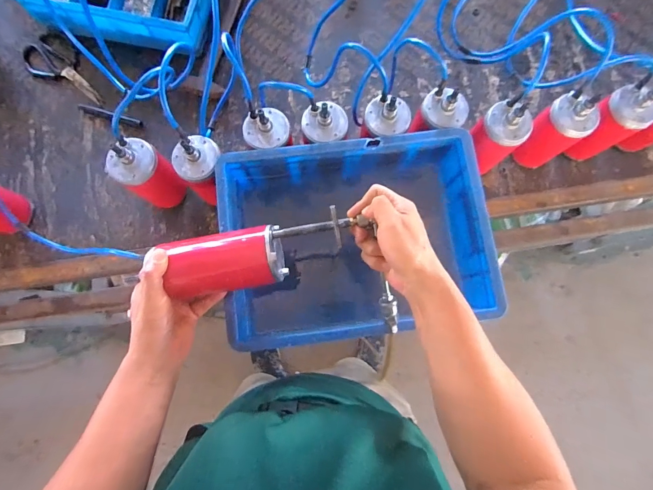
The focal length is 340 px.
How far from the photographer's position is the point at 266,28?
2.329 ft

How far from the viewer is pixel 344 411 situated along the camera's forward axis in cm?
40.9

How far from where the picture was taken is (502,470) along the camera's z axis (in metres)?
0.331

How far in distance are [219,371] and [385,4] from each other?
1.209 metres

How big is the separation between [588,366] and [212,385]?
1482 mm

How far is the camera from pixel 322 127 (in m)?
0.537

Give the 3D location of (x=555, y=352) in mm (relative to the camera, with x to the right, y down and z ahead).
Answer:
(949, 442, 1427)

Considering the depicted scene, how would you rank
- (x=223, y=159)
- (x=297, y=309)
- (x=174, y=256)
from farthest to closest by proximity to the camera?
1. (x=297, y=309)
2. (x=223, y=159)
3. (x=174, y=256)

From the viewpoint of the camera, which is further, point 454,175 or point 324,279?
point 324,279

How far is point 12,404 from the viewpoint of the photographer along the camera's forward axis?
139.9 cm

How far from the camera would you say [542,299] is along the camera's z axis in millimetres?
1436

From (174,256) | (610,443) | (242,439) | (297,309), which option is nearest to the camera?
(242,439)

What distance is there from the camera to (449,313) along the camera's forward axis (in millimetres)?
374

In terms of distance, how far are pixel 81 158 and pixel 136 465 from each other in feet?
1.907

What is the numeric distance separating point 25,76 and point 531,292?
1.725 meters

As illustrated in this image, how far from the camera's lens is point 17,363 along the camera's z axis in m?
1.385

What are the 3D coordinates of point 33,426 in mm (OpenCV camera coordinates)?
(-1171, 723, 1379)

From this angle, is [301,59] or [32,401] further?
[32,401]

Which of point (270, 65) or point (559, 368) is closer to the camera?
point (270, 65)

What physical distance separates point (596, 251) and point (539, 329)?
1.244 ft

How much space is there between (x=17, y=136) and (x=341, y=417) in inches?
31.20

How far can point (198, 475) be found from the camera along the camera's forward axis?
0.311 metres

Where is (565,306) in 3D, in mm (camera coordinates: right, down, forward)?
(989, 253, 1426)
